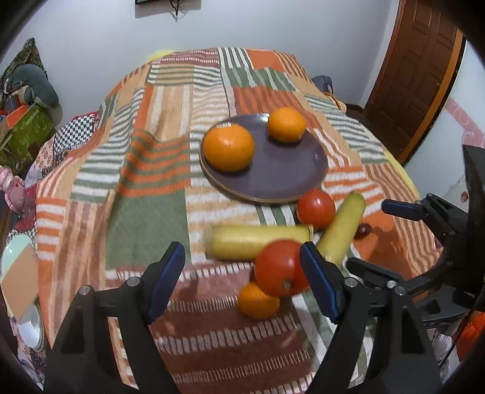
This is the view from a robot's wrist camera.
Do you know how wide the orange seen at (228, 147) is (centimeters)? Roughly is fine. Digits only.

7

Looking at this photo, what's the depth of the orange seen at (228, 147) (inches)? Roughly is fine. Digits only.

9

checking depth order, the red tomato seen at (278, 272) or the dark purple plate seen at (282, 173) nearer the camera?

red tomato

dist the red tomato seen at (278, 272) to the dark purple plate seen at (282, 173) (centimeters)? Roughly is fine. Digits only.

16

